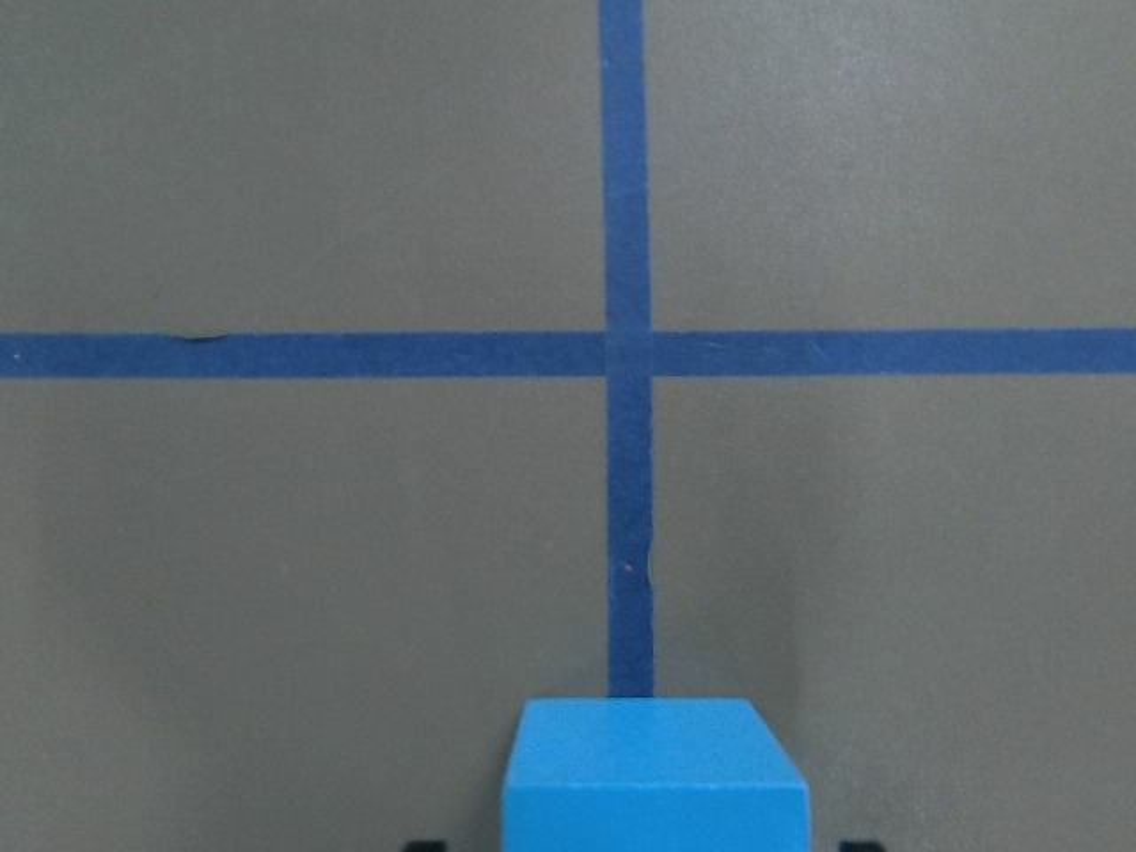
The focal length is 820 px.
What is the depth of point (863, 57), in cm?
18.3
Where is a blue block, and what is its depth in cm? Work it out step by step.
Location: (609, 773)
Edge pixels: (508, 775), (799, 775)
Size in the image = 799 - 508 = 291 px
Physical size ≈ 4.6 cm
Distance from the camera = focal length × physical size / size in the image = 820 × 4.6 / 291 = 13.0 cm
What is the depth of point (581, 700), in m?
0.173
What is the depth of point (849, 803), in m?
0.177
